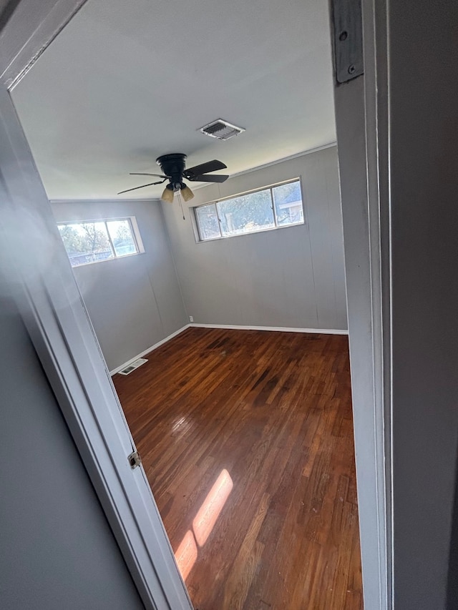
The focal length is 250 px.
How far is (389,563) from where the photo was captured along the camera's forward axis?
53 cm

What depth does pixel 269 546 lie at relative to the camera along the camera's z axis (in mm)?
1424

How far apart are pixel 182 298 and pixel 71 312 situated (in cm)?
455

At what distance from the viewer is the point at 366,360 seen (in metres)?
0.53

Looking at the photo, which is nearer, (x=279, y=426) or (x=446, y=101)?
(x=446, y=101)

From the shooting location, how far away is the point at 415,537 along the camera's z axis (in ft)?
1.45

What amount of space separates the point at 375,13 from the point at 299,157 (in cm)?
361

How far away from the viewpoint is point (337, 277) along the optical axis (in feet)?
11.7

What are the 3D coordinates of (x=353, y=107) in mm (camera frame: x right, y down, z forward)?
(202, -319, 398)

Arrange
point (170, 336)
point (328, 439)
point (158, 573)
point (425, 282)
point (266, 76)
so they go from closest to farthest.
point (425, 282), point (158, 573), point (266, 76), point (328, 439), point (170, 336)

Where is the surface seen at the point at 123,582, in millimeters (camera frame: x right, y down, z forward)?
(-389, 1023, 908)

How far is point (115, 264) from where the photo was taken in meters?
4.02

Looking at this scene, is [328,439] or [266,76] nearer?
[266,76]

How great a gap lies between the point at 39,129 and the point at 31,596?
7.31ft

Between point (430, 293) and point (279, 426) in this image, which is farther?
point (279, 426)

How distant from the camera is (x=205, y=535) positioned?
5.04 ft

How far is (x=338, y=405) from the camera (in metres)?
2.39

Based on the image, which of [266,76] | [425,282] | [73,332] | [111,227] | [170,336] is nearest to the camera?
[425,282]

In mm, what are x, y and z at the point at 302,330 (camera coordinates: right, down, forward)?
(1213, 414, 4074)

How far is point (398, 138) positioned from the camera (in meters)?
0.28

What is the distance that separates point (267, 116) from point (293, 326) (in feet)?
9.74

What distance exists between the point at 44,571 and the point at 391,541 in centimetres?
90

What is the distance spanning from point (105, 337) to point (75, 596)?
3.43 metres
